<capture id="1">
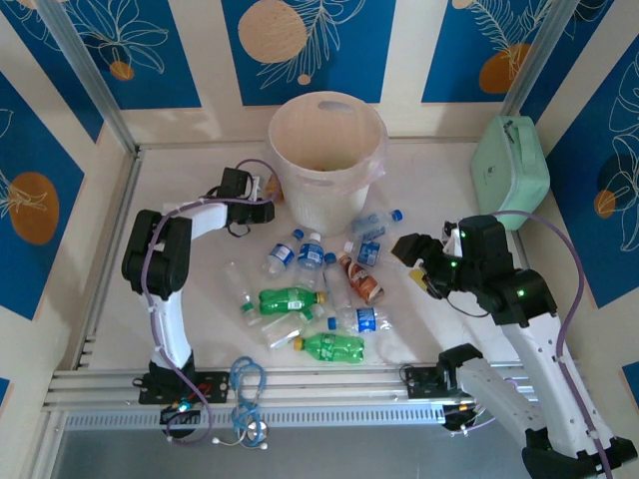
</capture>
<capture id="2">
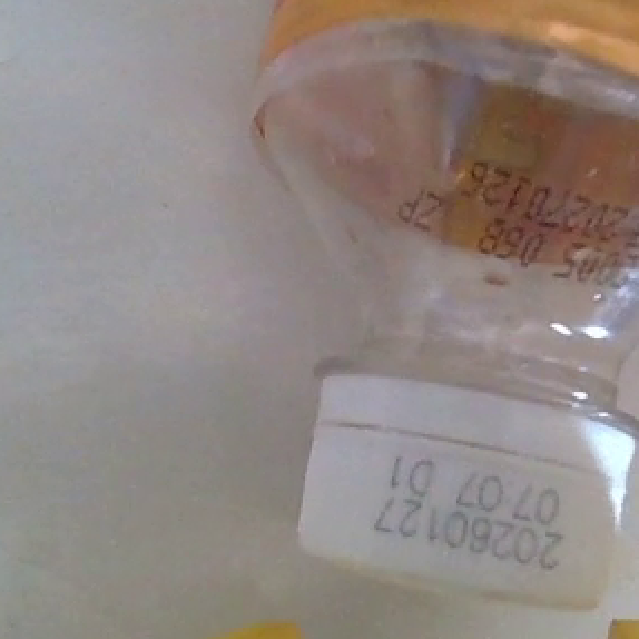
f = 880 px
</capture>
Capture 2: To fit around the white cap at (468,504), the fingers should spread 0.7 inches.
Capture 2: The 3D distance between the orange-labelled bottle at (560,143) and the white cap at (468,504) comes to 1.2 inches.
